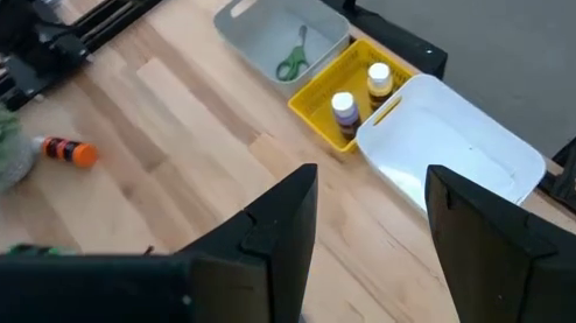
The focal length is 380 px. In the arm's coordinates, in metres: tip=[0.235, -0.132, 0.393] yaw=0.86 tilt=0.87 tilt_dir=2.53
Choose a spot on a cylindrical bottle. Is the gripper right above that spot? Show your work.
Cylindrical bottle: at (345, 112)
Where the gripper would land: (385, 290)
Offset right in the picture ≈ -0.036 m
Offset up in the picture ≈ 0.196 m
Picture right, in the arm's axes = (cos(yaw), sin(yaw)) = (cos(0.86), sin(0.86)) = (0.652, 0.758)
Picture up, in the arm's axes = (-sin(yaw), cos(yaw)) = (-0.758, 0.652)
Move = offset right · picture right + offset up · picture up = -0.036 · (0.652, 0.758) + 0.196 · (-0.758, 0.652) = (-0.172, 0.101) m
Goal = tip + move = (0.235, -0.132) + (-0.172, 0.101) = (0.063, -0.031) m
Distance to move = √((-0.172)² + 0.101²) = 0.199 m
Lined up (within 0.02 m)? 0.199 ≥ 0.02, so no
